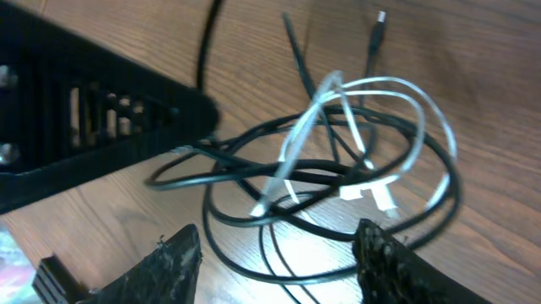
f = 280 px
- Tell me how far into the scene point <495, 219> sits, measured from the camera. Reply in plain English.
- Point <495, 219> is at a depth of 0.237 m.
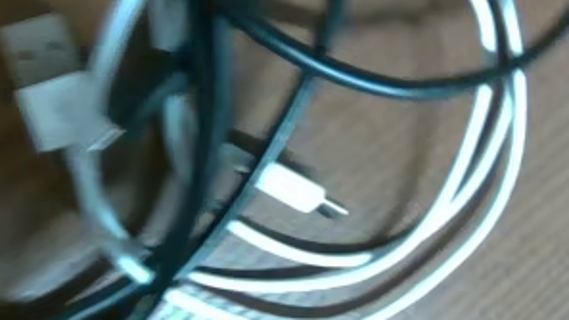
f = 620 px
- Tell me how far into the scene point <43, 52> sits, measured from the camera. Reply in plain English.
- Point <43, 52> is at a depth of 0.127 m.
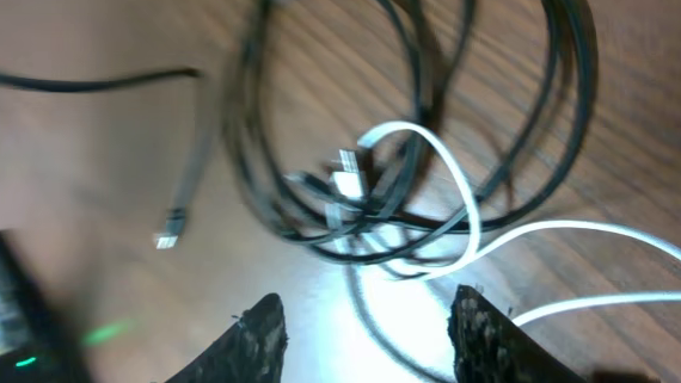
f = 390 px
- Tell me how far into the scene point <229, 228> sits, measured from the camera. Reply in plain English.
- Point <229, 228> is at a depth of 0.284 m.
